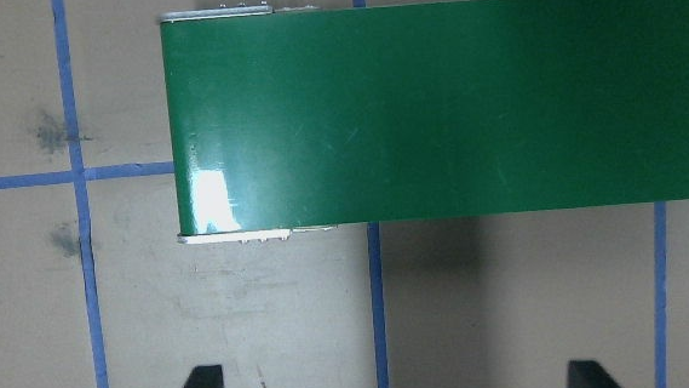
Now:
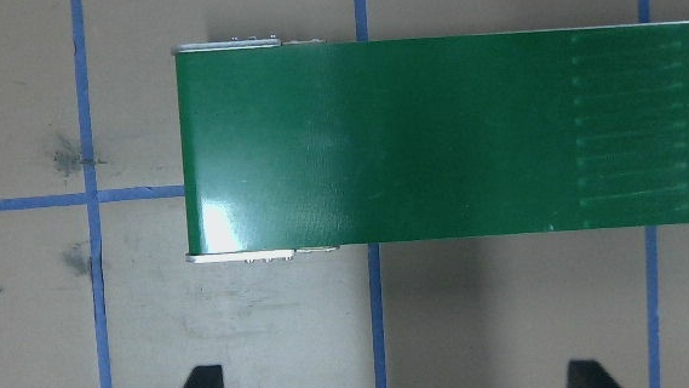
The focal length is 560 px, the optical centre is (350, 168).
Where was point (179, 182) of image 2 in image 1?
[169, 158]
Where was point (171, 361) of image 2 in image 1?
[166, 342]
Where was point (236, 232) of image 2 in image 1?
[228, 211]
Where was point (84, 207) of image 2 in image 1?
[70, 186]
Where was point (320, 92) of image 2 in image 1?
[315, 63]
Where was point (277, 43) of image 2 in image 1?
[269, 10]
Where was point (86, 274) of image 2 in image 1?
[75, 255]
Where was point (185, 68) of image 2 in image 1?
[171, 38]
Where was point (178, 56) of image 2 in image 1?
[163, 25]
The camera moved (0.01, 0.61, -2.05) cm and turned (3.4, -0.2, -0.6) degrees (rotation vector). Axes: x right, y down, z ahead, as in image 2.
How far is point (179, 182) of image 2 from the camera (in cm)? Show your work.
Same point in image 1: (169, 158)
Lens distortion: small
Without the rotation = (169, 158) rotated by (-3.4, 0.2, 0.6) degrees = (171, 189)
Shift in x = 171 − 179 = -8 px, too small to triangulate
Depth ≈ 48.3 cm
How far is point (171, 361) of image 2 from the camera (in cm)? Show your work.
Same point in image 1: (166, 342)
Lens distortion: small
Without the rotation = (166, 342) rotated by (-3.4, 0.2, 0.6) degrees = (162, 377)
Shift in y = 377 − 361 = 16 px
Pixels from centre = 377 − 168 = 209 px
Depth = (focal length × move down − pixels from centre × move ahead) / shift = (560 × 0.61 − 209 × (-2.05)) / 16 = (341.6 − (-428.45)) / 16 = 770.05 / 16 = 48.1 cm
